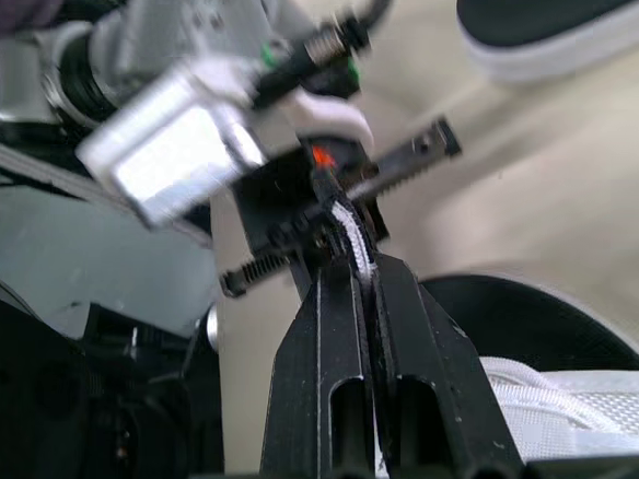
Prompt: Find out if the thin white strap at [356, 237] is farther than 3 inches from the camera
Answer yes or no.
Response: yes

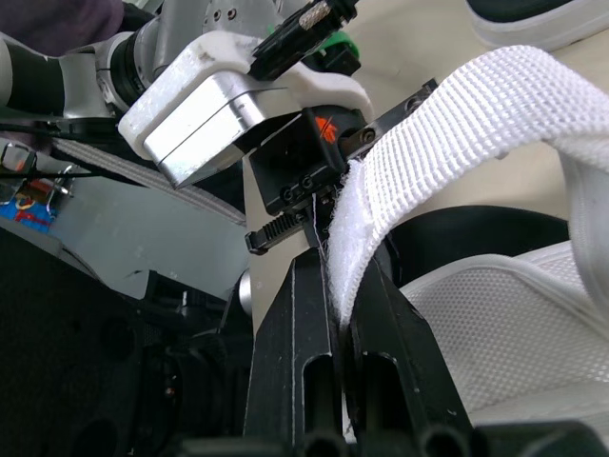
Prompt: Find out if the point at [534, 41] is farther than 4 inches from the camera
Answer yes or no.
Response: yes

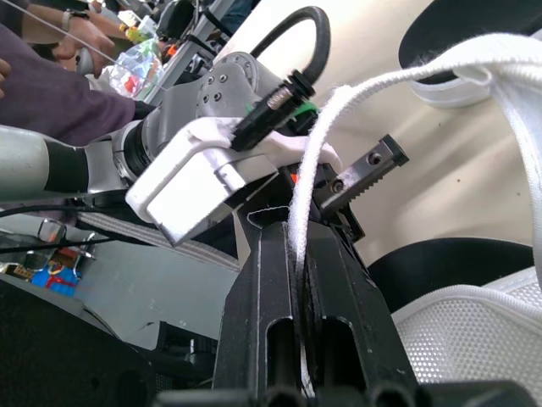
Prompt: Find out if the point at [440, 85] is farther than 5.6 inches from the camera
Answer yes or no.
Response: yes

